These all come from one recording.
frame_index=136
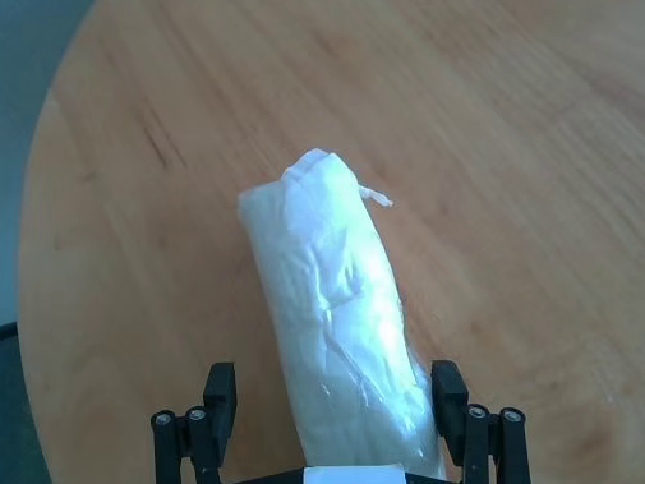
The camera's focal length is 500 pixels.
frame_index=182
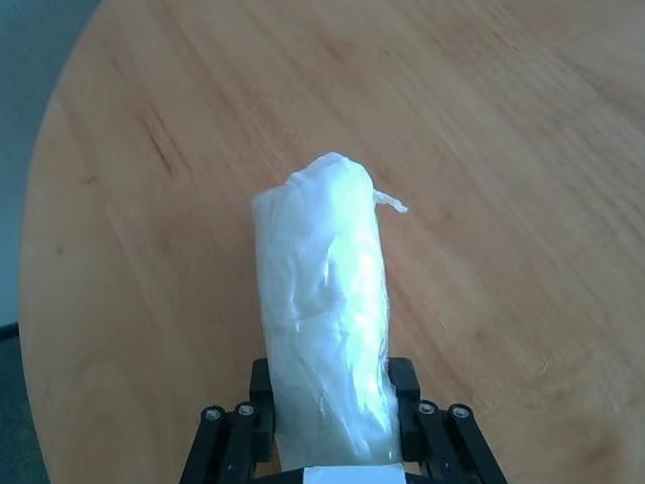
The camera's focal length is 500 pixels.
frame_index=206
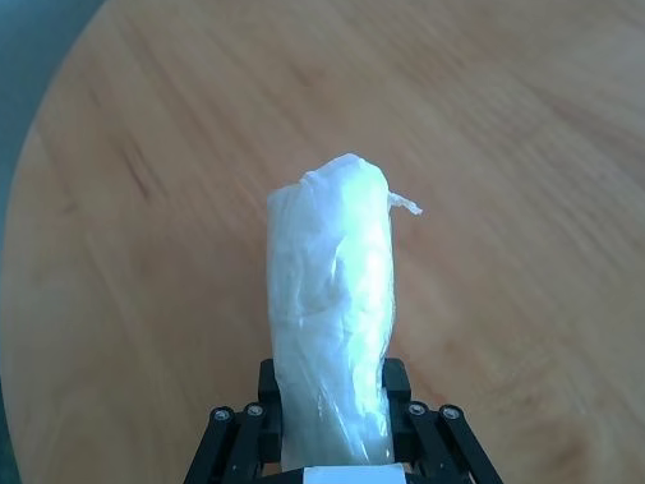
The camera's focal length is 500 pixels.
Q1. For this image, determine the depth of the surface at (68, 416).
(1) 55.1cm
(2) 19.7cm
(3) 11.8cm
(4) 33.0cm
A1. 2

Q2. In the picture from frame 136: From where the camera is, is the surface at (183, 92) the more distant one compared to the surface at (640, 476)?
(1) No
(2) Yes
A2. 2

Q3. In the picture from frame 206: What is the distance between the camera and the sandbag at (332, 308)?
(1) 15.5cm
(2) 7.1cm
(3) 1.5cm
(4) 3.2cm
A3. 1

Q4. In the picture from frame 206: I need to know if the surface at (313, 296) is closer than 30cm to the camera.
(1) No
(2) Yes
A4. 2

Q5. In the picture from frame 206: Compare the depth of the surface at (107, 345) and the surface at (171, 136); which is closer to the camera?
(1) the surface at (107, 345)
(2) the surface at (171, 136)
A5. 1

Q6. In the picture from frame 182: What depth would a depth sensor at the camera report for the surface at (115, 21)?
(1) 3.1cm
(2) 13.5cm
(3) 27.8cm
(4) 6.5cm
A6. 3

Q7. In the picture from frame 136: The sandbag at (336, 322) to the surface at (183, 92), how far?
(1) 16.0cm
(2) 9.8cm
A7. 1

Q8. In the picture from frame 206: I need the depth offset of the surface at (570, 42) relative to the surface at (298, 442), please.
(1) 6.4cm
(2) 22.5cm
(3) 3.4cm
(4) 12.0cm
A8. 4

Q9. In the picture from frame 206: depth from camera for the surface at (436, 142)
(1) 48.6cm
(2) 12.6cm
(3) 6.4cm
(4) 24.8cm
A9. 4

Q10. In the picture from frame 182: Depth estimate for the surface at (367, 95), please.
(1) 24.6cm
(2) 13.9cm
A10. 1

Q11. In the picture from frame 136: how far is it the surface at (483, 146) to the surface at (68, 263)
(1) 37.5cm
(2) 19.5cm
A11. 2

